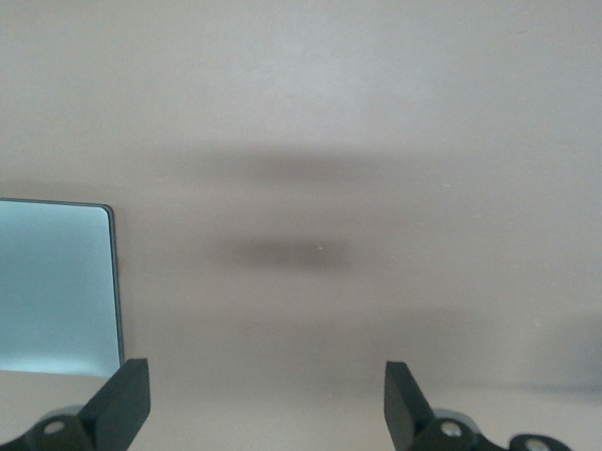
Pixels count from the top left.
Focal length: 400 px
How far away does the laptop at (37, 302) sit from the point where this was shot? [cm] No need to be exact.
46

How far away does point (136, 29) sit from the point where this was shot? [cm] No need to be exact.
39

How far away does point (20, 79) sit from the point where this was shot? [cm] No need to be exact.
40

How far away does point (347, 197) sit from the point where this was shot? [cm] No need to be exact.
43

